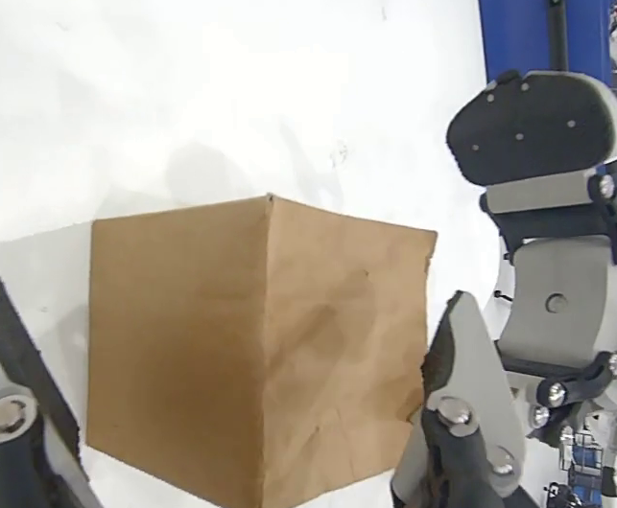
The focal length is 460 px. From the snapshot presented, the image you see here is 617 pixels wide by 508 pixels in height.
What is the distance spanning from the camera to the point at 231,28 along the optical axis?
217 millimetres

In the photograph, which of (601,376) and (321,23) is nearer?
(601,376)

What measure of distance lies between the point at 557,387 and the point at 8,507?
173 mm

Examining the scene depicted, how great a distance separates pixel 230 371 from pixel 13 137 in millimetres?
98

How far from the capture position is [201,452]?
0.116 meters

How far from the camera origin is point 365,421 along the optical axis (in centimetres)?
14.0

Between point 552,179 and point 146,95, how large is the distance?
156 mm

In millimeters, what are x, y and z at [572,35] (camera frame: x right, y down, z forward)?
(326, -270, 607)

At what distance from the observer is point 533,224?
200 millimetres

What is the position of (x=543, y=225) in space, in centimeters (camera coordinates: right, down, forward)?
(9.6, -1.1, 19.8)

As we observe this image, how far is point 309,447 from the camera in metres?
0.120

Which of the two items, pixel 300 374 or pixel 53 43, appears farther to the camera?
pixel 53 43

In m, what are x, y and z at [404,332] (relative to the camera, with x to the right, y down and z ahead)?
(0.032, 0.027, 0.158)

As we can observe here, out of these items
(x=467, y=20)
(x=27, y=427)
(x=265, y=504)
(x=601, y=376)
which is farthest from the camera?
(x=467, y=20)

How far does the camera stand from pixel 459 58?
1.706 feet

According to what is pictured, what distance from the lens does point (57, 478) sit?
0.233 feet

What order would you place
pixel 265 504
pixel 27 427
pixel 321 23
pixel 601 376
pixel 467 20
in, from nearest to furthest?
pixel 27 427 → pixel 265 504 → pixel 601 376 → pixel 321 23 → pixel 467 20

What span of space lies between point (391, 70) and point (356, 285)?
283 millimetres

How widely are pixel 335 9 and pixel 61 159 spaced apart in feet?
0.718

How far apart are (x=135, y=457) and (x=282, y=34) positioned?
0.719 feet

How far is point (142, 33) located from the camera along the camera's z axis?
0.572 feet

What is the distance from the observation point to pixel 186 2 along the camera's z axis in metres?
0.194

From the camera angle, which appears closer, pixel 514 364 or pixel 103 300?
pixel 103 300
